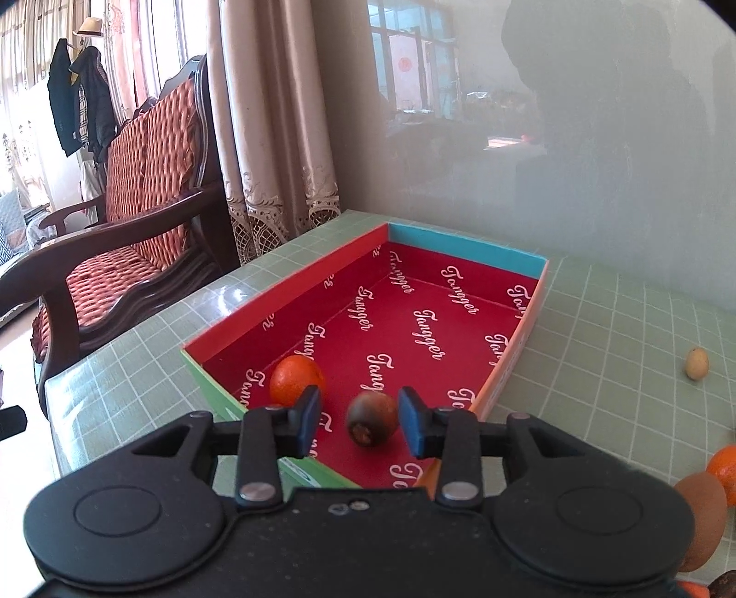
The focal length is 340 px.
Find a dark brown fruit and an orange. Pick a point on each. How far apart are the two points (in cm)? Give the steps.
Dark brown fruit: at (371, 418), depth ~ 18.2 cm
Orange: at (295, 372), depth ~ 20.3 cm
Offset in the image plane ~ 5.1 cm
Depth offset = 20.3 - 18.2 = 2.1 cm
Distance = sqrt(offset in the image plane**2 + depth offset**2) = sqrt(5.1**2 + 2.1**2) = 5.5 cm
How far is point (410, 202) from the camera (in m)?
0.542
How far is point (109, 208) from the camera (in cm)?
145.6
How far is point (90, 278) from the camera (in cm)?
85.3
